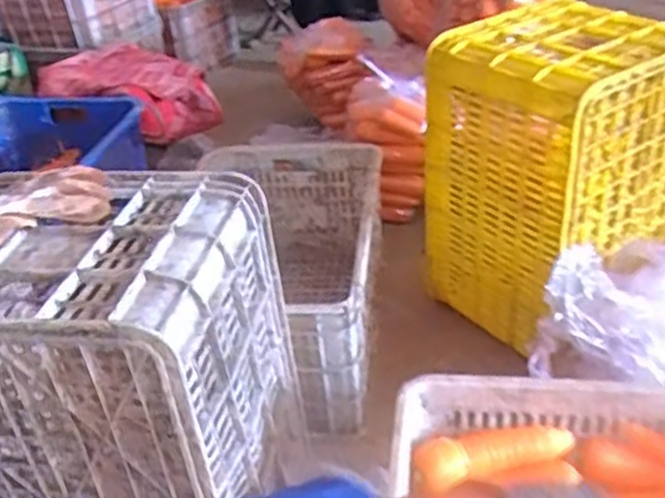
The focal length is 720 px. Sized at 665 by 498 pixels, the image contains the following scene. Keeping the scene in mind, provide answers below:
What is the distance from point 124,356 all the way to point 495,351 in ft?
2.895

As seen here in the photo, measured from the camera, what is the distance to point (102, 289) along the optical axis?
65.5cm

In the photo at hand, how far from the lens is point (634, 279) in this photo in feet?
3.549

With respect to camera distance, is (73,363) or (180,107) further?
(180,107)

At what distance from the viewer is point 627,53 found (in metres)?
1.030

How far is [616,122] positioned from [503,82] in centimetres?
16.8

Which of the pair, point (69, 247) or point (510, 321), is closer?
point (69, 247)

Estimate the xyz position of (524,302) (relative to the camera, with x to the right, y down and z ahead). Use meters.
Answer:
(0.319, 0.089, 1.194)

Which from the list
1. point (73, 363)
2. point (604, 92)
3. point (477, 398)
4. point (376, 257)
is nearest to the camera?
point (73, 363)

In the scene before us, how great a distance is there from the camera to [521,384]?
2.707ft

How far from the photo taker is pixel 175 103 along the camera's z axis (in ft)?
5.773

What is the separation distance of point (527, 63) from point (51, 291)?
0.730 m

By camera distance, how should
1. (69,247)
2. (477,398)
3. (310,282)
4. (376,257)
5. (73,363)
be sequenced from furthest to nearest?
1. (310,282)
2. (376,257)
3. (477,398)
4. (69,247)
5. (73,363)

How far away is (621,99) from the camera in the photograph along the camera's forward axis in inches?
38.61

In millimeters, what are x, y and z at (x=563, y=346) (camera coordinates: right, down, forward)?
(355, 150, 1105)

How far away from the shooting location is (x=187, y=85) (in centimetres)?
177.9

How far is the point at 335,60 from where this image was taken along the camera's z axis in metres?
1.928

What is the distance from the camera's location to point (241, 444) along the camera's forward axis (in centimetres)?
74.7

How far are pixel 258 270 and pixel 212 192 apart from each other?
105 millimetres

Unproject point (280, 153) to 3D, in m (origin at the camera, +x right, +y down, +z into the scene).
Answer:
(-0.106, -0.194, 1.454)

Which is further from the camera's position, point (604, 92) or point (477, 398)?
point (604, 92)

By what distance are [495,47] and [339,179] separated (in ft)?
1.503

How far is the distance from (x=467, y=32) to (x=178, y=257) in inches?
26.72
